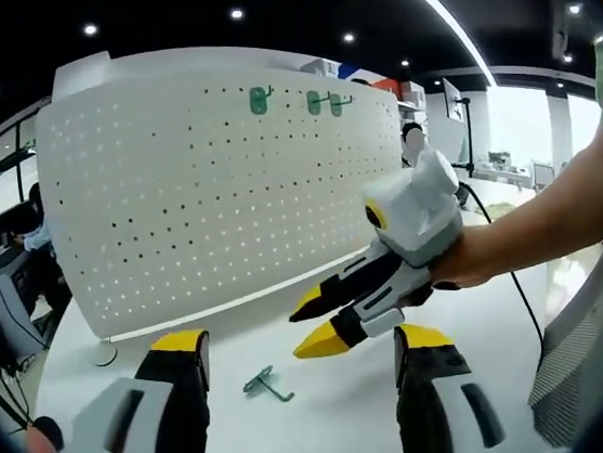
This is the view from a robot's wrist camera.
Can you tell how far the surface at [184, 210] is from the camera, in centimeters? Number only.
28.1
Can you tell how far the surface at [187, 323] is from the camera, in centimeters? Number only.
30.7
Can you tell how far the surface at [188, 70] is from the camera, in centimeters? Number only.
23.1
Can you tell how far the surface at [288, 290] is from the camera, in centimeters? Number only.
39.0
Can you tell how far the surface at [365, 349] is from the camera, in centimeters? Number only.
24.8
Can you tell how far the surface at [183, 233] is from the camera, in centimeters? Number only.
28.7
